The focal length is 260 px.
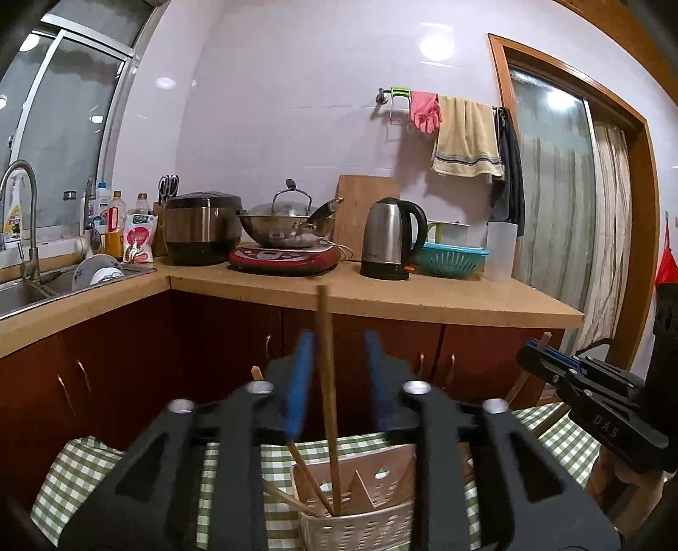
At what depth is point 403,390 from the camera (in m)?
0.079

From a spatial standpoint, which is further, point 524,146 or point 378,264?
point 524,146

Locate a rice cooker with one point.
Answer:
(201, 229)

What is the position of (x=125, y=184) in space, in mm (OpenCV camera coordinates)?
(-987, -415, 854)

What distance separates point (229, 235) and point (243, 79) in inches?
36.48

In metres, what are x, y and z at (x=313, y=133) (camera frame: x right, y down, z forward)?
(-0.114, -0.621, 1.034)

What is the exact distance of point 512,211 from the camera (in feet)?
2.816

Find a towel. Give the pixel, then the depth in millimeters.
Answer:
[466, 136], 849 millimeters

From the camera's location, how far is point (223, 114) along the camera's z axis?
42.49 inches

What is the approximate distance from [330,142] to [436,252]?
2.160ft

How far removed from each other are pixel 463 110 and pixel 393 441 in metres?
1.155

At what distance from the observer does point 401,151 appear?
3.255 feet

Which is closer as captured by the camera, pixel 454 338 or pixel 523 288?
pixel 454 338

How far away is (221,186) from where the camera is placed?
1.144 meters

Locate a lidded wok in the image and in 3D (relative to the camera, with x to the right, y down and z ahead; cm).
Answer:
[288,229], at (-14.4, -12.8, 73.1)

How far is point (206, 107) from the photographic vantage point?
42.78 inches

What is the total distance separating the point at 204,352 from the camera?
64.7 cm

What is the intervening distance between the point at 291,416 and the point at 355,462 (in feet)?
0.576

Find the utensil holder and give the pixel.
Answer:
(360, 521)

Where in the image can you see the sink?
(26, 293)

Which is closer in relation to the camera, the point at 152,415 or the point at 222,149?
the point at 152,415

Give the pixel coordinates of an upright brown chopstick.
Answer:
(326, 382)

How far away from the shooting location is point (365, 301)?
0.533m
